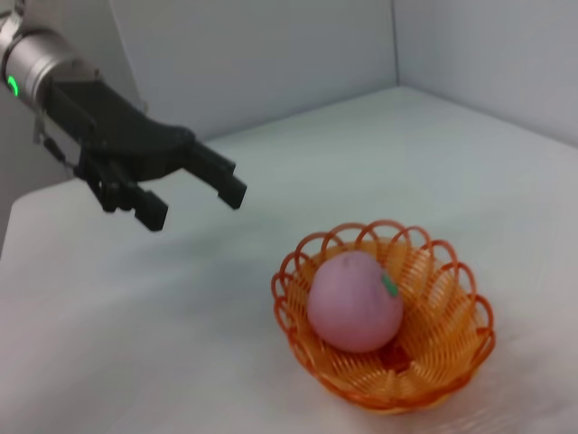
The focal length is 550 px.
How wide must the gripper open to fit around the peach?
Around 2.4 in
what depth is the basket at
Around 14.0 in
